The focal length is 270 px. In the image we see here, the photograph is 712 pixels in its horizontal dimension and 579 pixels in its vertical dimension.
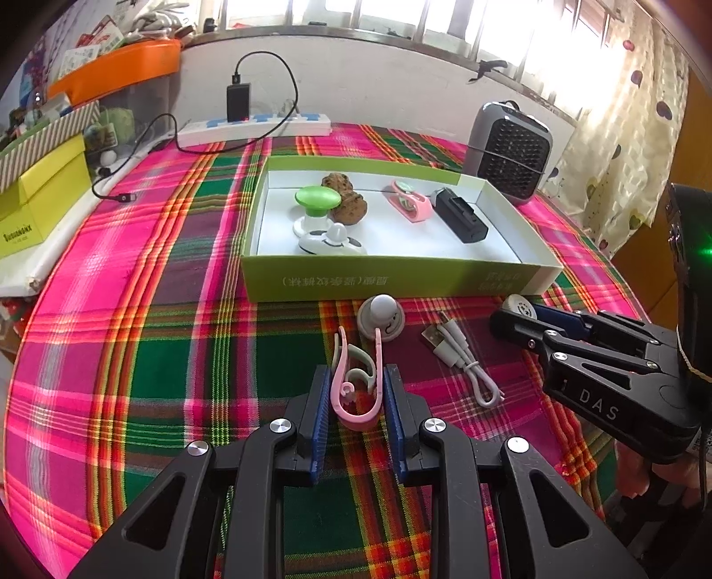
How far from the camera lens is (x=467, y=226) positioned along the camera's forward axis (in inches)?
8.72

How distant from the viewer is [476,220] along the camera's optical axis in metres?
0.223

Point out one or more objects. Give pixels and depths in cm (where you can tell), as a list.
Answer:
- yellow box (40,201)
- ball (382,311): 12.9 cm
- white gadget (331,242): 16.2 cm
- green-topped knob (316,201): 17.8 cm
- power strip (253,126): 33.7 cm
- coiled white USB cable (463,356)

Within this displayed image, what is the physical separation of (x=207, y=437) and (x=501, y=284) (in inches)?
8.13

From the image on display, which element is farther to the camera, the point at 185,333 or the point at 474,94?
the point at 474,94

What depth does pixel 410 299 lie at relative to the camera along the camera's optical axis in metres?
0.175

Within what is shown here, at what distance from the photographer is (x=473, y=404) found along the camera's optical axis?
0.440 feet

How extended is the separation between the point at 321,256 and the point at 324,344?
4.6cm

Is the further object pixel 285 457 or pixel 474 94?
pixel 474 94

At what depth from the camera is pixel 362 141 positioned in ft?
1.275

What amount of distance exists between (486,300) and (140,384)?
0.231 meters

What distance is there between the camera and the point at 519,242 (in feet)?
0.755

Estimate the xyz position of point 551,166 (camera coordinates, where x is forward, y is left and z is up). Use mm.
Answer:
(602, -599, 417)

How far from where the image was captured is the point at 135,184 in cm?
23.3

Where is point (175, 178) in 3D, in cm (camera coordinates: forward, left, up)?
(24.5, 21.0, 14.6)

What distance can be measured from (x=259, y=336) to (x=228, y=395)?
0.122ft

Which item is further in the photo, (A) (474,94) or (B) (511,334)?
(A) (474,94)

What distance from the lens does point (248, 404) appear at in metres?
0.117
